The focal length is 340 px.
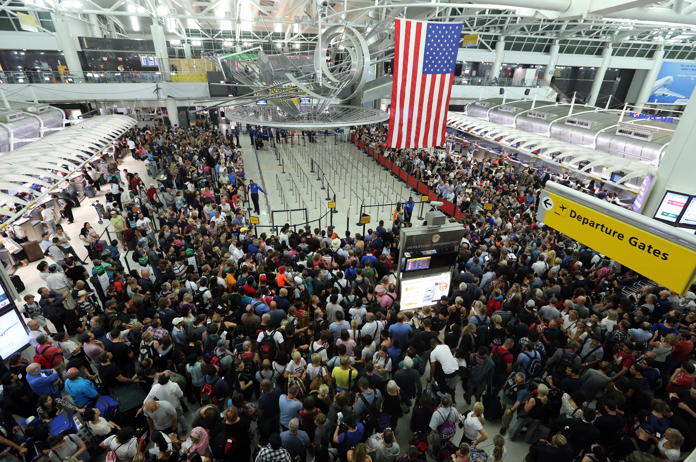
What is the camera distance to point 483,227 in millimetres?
10967

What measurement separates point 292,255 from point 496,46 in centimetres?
3578

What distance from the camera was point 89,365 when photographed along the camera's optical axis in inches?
232

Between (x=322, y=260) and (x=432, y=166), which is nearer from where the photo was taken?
(x=322, y=260)

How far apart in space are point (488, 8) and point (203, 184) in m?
16.6

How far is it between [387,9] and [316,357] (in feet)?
89.4

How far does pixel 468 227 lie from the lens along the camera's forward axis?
1102 cm

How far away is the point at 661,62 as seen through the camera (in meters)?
40.8

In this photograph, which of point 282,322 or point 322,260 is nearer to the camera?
point 282,322

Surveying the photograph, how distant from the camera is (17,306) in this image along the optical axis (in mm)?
7130

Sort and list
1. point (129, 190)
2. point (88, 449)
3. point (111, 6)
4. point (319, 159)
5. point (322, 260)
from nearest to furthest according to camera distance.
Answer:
point (88, 449), point (322, 260), point (129, 190), point (319, 159), point (111, 6)

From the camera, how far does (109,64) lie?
93.0ft

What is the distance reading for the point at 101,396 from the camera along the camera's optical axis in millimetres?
4788

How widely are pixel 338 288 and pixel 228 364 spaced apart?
2.46m

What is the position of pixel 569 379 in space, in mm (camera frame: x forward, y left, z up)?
(4790, -3060, -2060)

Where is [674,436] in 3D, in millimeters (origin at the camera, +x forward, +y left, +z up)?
(3689, -3464, -2183)

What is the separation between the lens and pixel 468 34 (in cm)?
2989

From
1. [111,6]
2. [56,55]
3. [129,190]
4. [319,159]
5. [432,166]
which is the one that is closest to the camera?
[129,190]

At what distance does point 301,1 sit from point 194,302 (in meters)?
33.0

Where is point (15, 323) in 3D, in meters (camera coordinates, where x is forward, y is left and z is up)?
(6.09, 5.97, -1.66)

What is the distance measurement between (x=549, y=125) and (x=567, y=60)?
26382 mm

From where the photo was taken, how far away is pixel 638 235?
457 centimetres

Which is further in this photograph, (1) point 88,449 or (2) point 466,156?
(2) point 466,156
